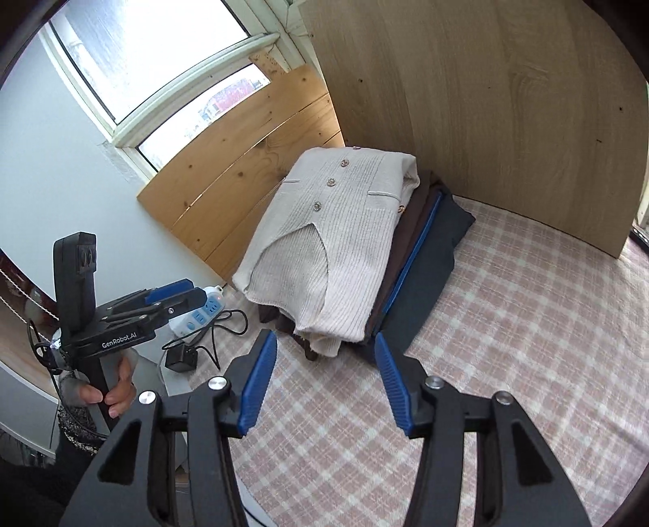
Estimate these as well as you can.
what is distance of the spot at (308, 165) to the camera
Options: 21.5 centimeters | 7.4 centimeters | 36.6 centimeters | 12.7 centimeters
36.6 centimeters
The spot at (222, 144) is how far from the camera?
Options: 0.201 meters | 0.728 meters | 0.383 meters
0.383 meters
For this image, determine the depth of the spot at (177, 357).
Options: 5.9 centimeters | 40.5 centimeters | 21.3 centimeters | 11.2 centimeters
40.5 centimeters
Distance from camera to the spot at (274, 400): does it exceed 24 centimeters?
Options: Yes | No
Yes
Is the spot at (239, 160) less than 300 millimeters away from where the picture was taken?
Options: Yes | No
No
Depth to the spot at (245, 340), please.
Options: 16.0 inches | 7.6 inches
16.0 inches
